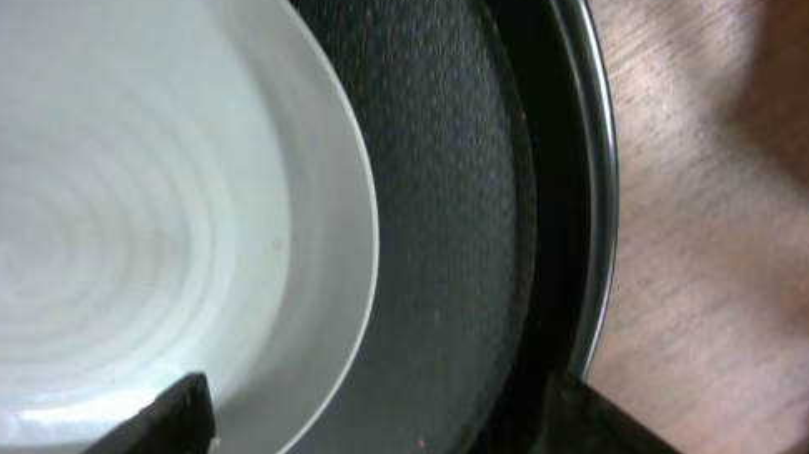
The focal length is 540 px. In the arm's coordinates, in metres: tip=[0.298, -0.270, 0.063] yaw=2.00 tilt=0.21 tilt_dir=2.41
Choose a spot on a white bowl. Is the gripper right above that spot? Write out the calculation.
White bowl: at (112, 210)
Going straight down, the gripper lands at: (331, 238)
Gap right in the picture: about -0.058 m
Gap up in the picture: about 0.013 m
Picture right, in the arm's axes = (cos(yaw), sin(yaw)) = (cos(2.00), sin(2.00)) = (-0.416, 0.909)
Picture up, in the arm's axes = (-sin(yaw), cos(yaw)) = (-0.909, -0.416)
Move = gap right * picture right + gap up * picture up = -0.058 * (-0.416, 0.909) + 0.013 * (-0.909, -0.416) = (0.012, -0.058) m
Goal = tip + move = (0.298, -0.270) + (0.012, -0.058) = (0.310, -0.328) m
Length of the move = sqrt(0.012^2 + (-0.058)^2) = 0.059 m
Lined up (within 0.02 m)? 0.059 >= 0.02, so no
